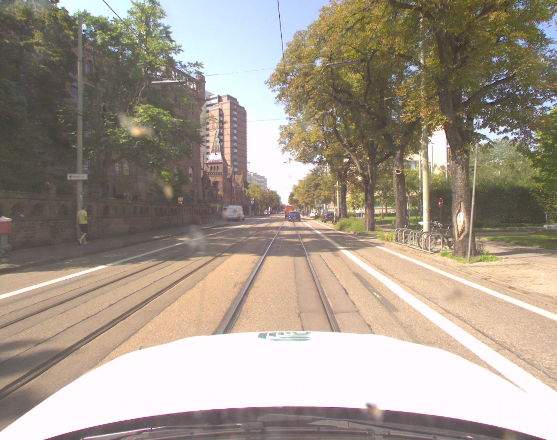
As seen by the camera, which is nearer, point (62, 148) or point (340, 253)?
point (340, 253)

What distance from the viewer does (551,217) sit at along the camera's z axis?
23.8 metres

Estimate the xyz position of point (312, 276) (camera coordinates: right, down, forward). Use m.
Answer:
(0.76, 1.27, 7.48)

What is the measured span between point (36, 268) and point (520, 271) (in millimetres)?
13184

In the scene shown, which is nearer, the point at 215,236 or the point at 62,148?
the point at 215,236

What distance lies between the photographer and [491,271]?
327 inches

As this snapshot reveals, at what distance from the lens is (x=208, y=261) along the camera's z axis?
10123 mm

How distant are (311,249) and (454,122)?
6.41 meters

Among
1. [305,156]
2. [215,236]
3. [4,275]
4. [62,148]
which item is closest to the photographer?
[4,275]

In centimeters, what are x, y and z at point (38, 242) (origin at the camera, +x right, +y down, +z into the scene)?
(-994, 91, 1357)

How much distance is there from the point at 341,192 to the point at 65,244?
3044 centimetres

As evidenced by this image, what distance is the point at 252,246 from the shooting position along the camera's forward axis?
1407cm

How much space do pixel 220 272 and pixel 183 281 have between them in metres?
1.22

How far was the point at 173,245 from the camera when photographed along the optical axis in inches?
606

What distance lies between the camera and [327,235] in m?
20.0

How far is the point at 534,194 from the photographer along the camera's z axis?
77.1 feet

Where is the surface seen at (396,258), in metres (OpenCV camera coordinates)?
(3.67, 1.20, 10.21)

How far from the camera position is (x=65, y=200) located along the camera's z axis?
50.3 ft

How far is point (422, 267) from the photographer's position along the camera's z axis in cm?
873

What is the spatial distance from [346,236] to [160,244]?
1044 cm

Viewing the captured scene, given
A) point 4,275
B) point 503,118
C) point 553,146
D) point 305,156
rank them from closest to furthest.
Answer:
point 4,275, point 503,118, point 553,146, point 305,156

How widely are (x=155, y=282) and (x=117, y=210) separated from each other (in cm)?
1502

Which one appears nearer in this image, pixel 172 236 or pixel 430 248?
pixel 430 248
